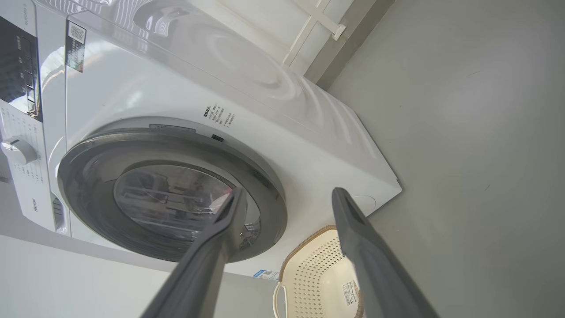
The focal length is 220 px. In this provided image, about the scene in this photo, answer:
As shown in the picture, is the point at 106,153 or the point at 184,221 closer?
the point at 106,153

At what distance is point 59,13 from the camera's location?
0.25 metres

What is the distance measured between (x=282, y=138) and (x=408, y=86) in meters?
0.52

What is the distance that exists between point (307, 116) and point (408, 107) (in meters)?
0.35

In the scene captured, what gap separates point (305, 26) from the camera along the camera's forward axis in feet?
3.42

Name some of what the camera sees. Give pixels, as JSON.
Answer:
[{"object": "dial", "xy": [17, 149]}]

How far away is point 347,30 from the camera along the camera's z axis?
103.1 cm

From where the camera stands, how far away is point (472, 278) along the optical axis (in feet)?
1.20

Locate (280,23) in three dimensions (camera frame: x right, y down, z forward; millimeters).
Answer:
(-5, -779, 1081)

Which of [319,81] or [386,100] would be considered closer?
[386,100]

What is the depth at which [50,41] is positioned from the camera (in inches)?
10.69

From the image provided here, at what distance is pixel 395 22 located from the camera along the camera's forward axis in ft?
2.73

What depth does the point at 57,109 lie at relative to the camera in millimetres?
335

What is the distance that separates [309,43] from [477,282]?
125.2 centimetres

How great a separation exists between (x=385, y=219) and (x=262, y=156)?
0.38 meters

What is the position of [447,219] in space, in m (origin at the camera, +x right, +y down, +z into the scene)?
(0.340, 0.087, 0.437)

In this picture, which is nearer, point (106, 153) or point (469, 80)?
point (106, 153)

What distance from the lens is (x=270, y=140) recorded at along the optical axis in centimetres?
39.4
